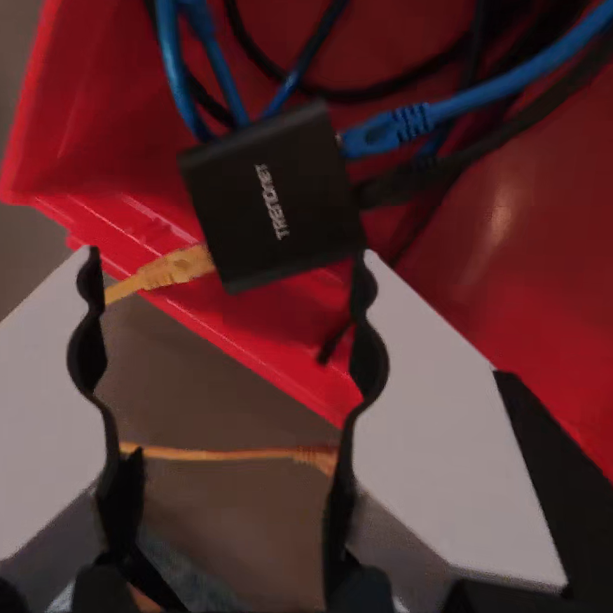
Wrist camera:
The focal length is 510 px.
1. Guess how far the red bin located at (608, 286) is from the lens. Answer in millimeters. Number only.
256
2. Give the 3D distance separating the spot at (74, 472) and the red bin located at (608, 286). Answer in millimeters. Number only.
253
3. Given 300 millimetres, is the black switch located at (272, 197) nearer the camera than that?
yes
